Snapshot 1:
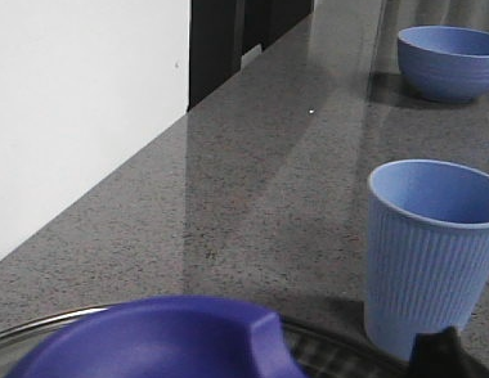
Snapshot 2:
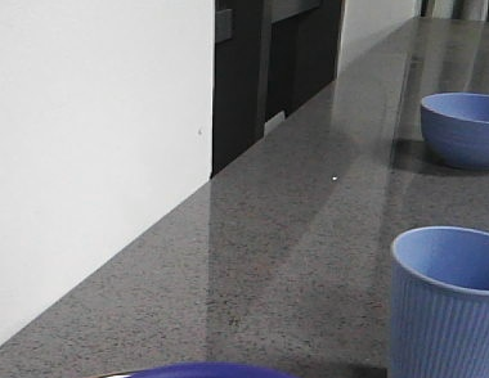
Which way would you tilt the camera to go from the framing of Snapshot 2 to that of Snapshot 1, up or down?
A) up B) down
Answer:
B
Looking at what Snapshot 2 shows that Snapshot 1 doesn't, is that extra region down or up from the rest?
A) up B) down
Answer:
A
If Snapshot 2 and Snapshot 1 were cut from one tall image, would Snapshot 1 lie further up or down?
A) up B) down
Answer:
B
